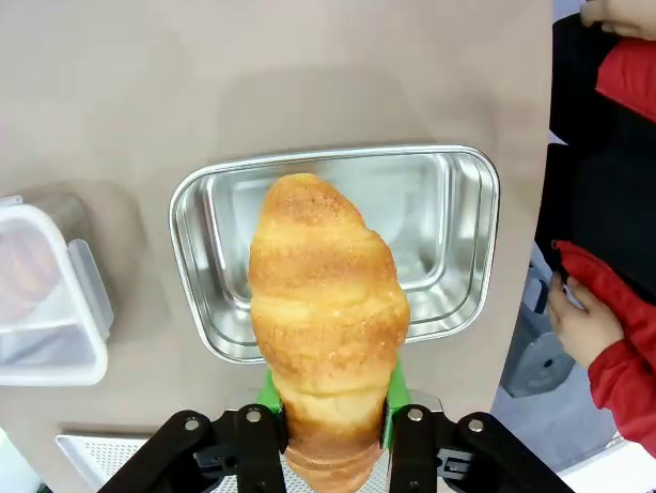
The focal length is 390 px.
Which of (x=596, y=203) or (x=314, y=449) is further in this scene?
(x=596, y=203)

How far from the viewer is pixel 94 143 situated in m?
0.220

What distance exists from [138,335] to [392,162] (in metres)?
0.237

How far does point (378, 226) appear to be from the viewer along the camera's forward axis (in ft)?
0.876

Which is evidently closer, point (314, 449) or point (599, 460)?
point (314, 449)

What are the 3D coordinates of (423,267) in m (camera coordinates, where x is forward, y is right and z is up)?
(0.282, 0.071, -0.016)

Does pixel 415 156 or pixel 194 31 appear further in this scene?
pixel 415 156

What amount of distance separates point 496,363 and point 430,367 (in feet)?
0.241

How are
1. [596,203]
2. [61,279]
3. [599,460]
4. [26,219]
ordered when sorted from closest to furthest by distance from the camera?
[26,219] → [61,279] → [596,203] → [599,460]

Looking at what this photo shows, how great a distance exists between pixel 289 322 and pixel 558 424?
2533 millimetres

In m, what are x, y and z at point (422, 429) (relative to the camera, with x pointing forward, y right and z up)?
(0.092, 0.025, -0.048)

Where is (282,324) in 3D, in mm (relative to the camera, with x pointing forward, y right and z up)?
(104, -12, -21)

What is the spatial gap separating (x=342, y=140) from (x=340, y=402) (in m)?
0.177

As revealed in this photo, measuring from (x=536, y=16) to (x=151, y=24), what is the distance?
262 mm

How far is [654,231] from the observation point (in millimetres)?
233

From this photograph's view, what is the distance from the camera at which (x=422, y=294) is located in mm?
276

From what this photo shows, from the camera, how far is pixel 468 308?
0.814ft

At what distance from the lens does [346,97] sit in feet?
0.758

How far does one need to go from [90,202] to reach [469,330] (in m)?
0.322

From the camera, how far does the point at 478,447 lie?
0.276ft

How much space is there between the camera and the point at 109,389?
30.5 cm

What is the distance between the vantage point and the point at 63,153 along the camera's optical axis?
21.9 centimetres

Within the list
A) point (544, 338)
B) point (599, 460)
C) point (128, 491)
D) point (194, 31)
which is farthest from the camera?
point (544, 338)
